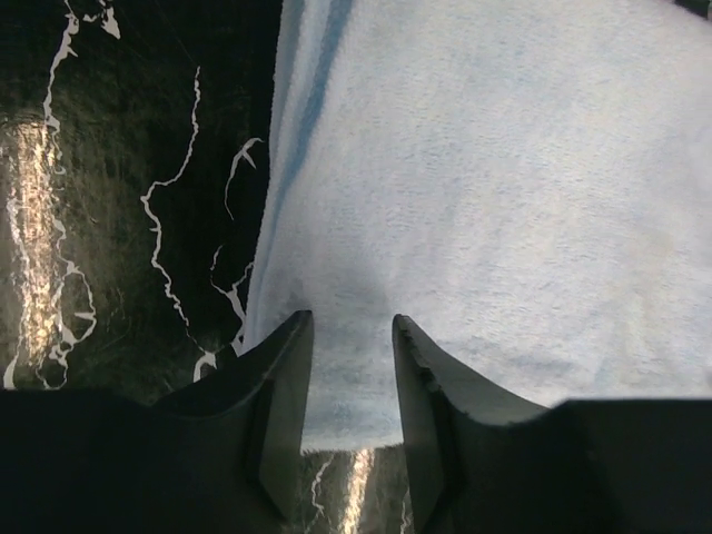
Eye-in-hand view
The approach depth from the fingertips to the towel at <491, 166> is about 0.06 m.
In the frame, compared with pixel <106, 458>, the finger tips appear higher.
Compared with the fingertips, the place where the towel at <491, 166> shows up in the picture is higher.
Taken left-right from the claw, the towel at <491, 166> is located 0.05 m to the right.
